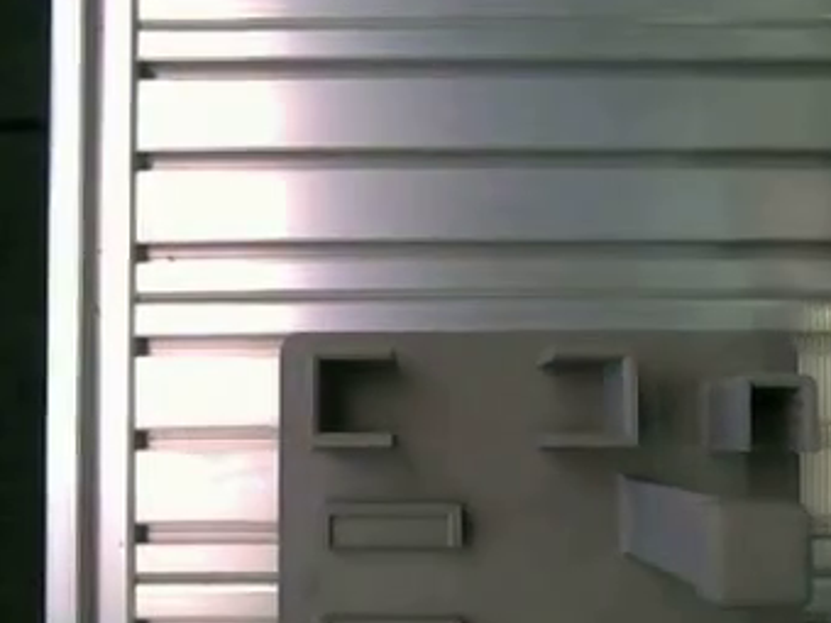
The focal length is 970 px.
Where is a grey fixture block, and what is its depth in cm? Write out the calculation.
Position in the image: (741, 548)
Endpoints: (704, 600), (720, 497)
Span in pixels = √((720 − 704)² + (600 − 497)²) = 104 px
Real span ≈ 3.0 cm
Depth = focal length × real span ÷ span in pixels = 970 × 3.0 ÷ 104 = 28.0 cm
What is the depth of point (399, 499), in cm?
40.4
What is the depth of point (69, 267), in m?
0.414
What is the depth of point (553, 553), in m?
0.404
